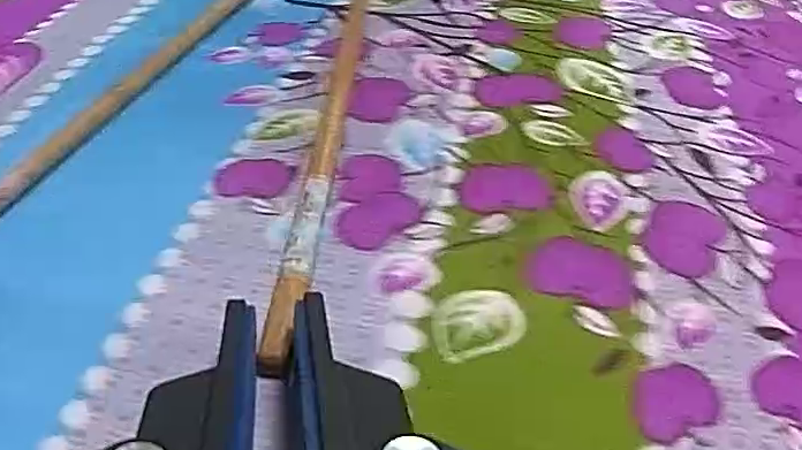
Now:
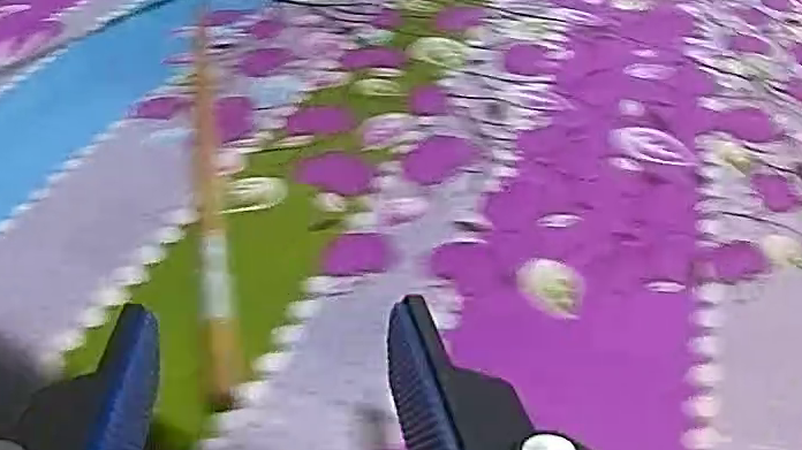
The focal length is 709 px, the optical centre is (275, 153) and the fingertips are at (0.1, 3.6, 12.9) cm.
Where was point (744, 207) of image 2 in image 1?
out of view
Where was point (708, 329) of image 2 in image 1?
out of view
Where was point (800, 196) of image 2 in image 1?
out of view
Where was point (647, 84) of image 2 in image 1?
out of view
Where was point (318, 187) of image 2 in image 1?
[570, 298]
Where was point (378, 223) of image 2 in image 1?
[671, 348]
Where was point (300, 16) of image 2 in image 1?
[383, 31]
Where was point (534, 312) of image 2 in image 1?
out of view
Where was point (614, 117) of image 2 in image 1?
out of view
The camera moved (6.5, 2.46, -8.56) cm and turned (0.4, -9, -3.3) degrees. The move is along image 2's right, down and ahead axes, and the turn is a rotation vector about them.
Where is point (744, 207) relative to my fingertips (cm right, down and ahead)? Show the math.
In image 1: out of view, so can't triangulate
Estimated depth ≈ 17.1 cm
Right of the camera ≈ 13.5 cm
Down from the camera ≈ 1.6 cm
Offset = (right, down, depth) - fingertips = (13.5, 1.6, 17.1) - (0.1, 3.6, 12.9) = (13.4, -2.0, 4.2) cm
If I closed now, would that point be between the fingertips? no
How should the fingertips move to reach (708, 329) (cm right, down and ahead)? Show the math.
In image 1: out of view, so can't triangulate
Estimated depth ≈ 14.0 cm
Right of the camera ≈ 10.2 cm
Down from the camera ≈ 4.1 cm
Offset = (right, down, depth) - fingertips = (10.2, 4.1, 14.0) - (0.1, 3.6, 12.9) = (10.1, 0.5, 1.1) cm
If I closed now, would that point be between the fingertips? no
